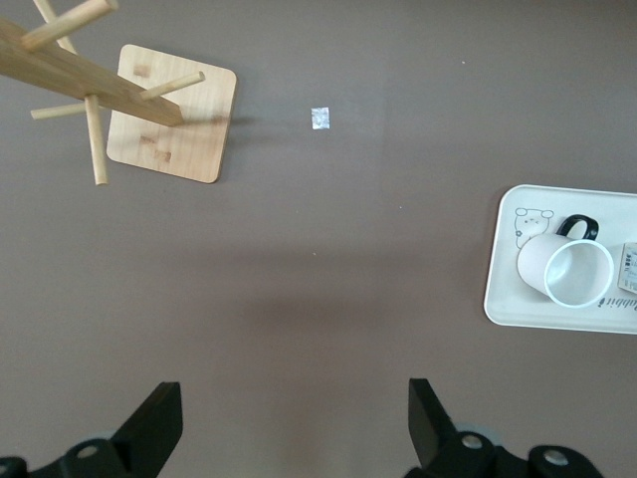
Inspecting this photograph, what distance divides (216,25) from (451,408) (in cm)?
69.1

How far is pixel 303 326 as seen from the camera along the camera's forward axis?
23.99 inches

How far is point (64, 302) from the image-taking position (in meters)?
0.597

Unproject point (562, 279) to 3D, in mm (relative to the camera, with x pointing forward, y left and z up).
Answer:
(603, -380, -57)

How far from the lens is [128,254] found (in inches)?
23.05

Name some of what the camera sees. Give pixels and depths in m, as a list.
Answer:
- tray (506, 290): 0.602 m
- cup (567, 269): 0.601 m

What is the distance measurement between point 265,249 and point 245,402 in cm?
26.0

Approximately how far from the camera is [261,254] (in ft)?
1.930

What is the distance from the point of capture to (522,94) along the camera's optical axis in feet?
1.812

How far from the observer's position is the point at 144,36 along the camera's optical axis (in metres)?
0.532

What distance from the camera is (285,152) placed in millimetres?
563

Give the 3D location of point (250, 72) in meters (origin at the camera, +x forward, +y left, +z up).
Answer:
(0.542, 0.101, 0.242)

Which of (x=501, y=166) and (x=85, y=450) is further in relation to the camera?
(x=501, y=166)

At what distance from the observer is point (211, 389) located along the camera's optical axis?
0.627 metres

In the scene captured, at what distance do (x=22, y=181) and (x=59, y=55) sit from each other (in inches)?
15.37

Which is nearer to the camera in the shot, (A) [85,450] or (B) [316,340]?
(A) [85,450]

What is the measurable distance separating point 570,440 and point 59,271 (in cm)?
88.3

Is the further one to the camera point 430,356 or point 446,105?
point 430,356
